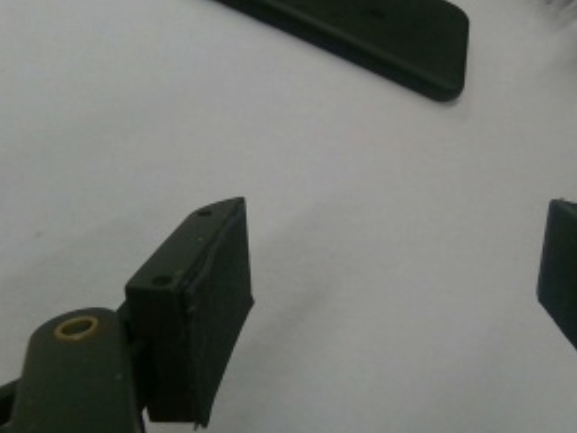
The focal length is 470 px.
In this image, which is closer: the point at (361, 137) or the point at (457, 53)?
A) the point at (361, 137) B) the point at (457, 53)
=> A) the point at (361, 137)
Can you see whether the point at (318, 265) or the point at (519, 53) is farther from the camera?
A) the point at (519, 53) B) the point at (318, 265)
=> A) the point at (519, 53)
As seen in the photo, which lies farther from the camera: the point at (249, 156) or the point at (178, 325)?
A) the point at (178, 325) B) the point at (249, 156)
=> B) the point at (249, 156)
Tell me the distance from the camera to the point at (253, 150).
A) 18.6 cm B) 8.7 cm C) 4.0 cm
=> A) 18.6 cm
